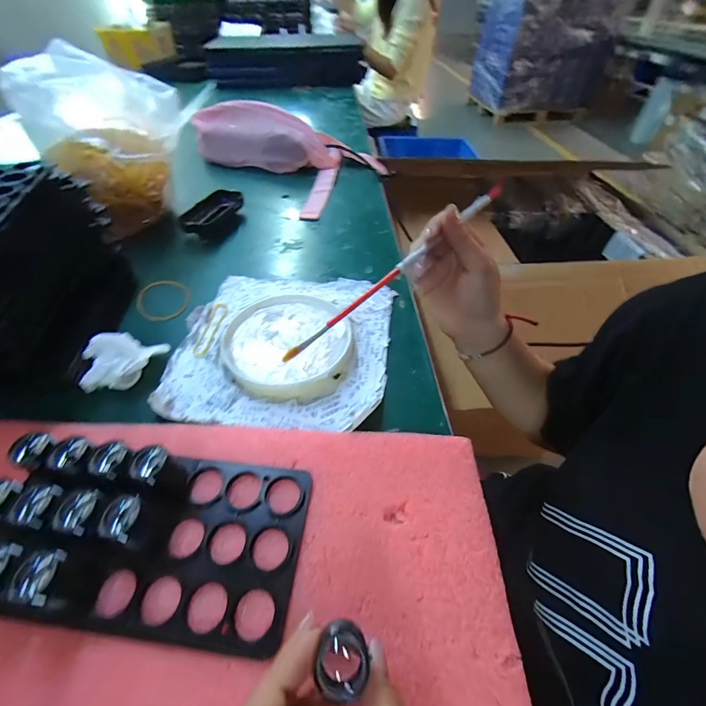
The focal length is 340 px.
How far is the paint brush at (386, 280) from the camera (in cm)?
27.5
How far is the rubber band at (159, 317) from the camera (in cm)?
38.7
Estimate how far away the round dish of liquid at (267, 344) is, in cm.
32.7
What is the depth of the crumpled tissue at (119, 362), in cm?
30.1
